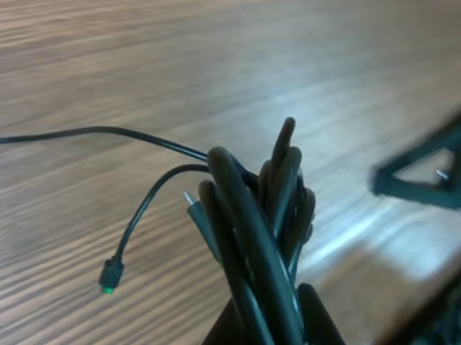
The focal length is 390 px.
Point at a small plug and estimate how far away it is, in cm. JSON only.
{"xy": [112, 270], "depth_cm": 25.7}
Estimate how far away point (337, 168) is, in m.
0.37
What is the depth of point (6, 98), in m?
0.23
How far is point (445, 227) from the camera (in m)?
0.46
